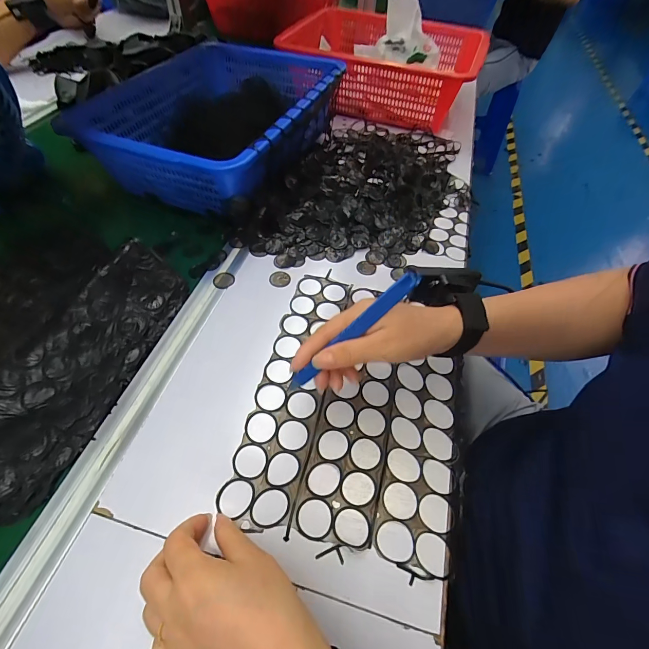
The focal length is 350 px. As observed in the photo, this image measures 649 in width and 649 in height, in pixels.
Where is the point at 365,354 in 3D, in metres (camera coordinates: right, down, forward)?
(0.033, 0.024, 0.284)

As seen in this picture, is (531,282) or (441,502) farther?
(531,282)

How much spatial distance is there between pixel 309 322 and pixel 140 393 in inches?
7.89

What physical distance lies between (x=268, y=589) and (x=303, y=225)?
440 mm

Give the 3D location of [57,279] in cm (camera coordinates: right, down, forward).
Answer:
(-35.7, -6.1, 45.9)

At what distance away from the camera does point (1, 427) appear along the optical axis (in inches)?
12.76

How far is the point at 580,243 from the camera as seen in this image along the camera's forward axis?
1.74 m

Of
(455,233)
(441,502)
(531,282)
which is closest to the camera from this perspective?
(441,502)

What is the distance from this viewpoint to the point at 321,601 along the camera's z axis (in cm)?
26.5

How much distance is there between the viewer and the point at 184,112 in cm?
62.4

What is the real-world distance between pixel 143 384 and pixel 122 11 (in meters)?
1.25

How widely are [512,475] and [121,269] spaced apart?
464 millimetres

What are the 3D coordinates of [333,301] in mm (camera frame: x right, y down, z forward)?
(11, -29, 447)

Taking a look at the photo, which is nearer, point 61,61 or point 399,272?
point 399,272

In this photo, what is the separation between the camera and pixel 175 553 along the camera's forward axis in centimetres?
23.3

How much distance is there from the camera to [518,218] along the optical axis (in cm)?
176.2

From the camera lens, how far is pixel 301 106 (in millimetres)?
494

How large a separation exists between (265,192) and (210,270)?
14.3 centimetres

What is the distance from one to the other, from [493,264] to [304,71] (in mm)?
1222

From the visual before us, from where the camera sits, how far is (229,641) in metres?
0.20

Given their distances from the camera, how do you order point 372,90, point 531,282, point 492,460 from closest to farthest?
point 492,460
point 372,90
point 531,282

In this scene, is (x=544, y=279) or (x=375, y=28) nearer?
(x=375, y=28)

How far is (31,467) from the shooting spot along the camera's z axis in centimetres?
30.7
